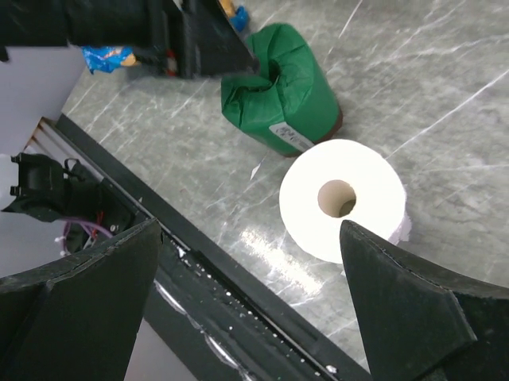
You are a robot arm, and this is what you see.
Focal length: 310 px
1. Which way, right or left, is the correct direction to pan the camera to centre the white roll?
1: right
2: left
1: right
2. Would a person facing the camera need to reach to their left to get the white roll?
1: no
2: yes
2: yes
